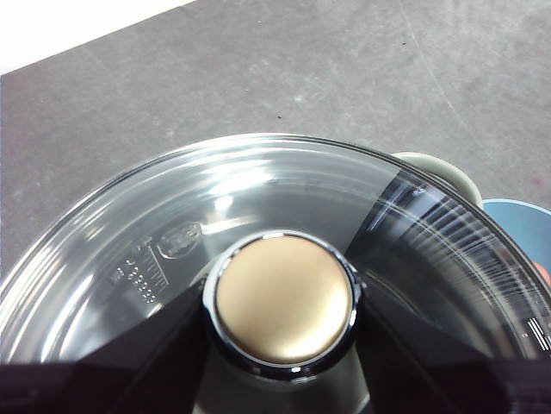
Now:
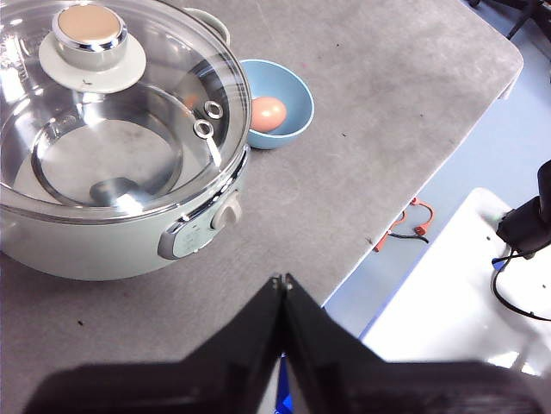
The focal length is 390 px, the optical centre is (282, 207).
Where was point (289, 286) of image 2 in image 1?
on the gripper
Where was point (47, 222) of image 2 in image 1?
out of view
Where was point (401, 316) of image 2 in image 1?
out of view
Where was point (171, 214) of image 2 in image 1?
out of view
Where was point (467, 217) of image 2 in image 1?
out of view
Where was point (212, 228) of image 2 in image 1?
out of view
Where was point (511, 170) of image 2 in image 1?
out of view
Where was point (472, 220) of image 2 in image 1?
out of view
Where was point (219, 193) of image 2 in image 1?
out of view
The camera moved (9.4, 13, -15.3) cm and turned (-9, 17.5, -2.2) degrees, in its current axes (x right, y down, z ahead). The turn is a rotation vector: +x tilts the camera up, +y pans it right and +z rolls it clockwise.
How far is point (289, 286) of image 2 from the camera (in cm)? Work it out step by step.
Same point in image 1: it moves with the camera, so can't triangulate
Estimated depth ≈ 11.8 cm
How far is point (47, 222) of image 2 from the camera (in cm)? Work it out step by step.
Same point in image 1: out of view, so can't triangulate
Estimated depth ≈ 25.3 cm
